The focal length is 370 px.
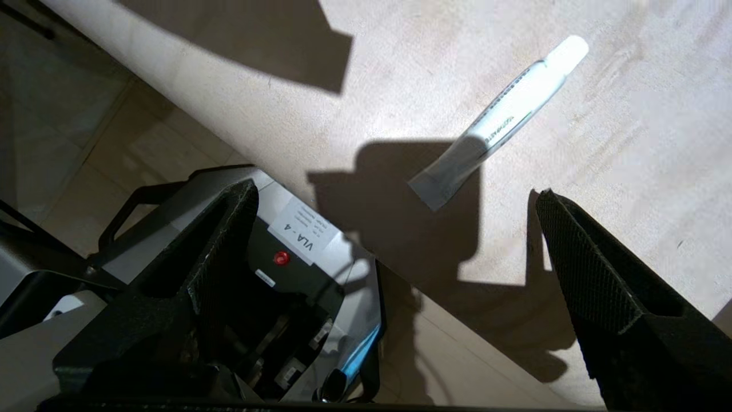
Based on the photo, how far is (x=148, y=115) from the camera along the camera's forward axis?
93.7cm

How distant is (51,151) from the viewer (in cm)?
98.0

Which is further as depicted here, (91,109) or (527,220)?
(91,109)

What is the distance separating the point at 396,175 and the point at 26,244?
1.236ft

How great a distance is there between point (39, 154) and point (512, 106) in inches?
50.04

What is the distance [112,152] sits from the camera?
96.0 cm

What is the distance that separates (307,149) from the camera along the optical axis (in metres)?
0.142

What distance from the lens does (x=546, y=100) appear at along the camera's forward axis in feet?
0.408

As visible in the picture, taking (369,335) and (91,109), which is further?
(91,109)

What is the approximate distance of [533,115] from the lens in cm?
13.2

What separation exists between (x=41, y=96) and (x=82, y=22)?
3.675ft

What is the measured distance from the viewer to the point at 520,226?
13.5cm

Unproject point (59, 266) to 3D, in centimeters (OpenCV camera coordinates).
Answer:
(-28.3, 5.5, 33.6)

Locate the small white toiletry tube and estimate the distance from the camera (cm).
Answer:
(503, 117), 12.3 cm

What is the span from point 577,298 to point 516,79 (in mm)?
74

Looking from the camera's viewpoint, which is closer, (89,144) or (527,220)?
(527,220)

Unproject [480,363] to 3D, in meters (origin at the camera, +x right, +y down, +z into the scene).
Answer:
(0.274, 0.379, 0.883)

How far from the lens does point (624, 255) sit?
0.084 metres
